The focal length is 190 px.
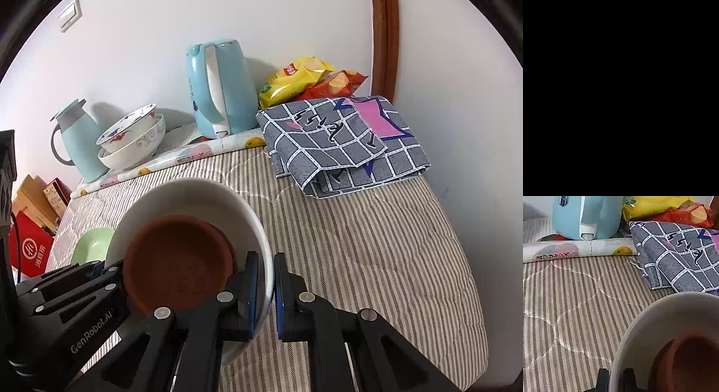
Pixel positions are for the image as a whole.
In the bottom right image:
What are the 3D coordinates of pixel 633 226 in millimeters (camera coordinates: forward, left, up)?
(339, -23, 125)

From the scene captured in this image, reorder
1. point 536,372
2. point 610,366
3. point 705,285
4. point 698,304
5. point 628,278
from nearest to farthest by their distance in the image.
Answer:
point 698,304 < point 536,372 < point 610,366 < point 705,285 < point 628,278

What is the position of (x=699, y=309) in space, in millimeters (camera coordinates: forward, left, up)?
(127, -55, -9)

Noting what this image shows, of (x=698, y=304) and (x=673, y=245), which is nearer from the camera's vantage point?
(x=698, y=304)

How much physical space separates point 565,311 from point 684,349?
7.63 inches

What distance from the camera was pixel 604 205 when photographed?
329 millimetres

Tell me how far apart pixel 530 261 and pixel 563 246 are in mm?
65

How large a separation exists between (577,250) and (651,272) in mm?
134

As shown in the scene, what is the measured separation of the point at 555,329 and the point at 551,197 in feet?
1.165

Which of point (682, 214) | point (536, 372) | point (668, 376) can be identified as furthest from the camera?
point (682, 214)

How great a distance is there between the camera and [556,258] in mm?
325

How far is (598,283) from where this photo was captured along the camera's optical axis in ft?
1.038

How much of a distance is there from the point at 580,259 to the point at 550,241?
0.076 meters

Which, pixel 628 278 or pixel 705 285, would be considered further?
pixel 628 278

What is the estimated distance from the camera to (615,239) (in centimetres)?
36.1

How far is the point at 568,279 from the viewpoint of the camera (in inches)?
12.14

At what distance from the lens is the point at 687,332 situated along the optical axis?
0.368 ft

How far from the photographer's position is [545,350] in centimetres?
22.0

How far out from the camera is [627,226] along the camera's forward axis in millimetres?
420

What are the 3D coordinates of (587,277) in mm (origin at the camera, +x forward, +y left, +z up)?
(320, 56, 29)

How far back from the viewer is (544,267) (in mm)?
319

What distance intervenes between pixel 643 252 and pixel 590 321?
0.507 feet
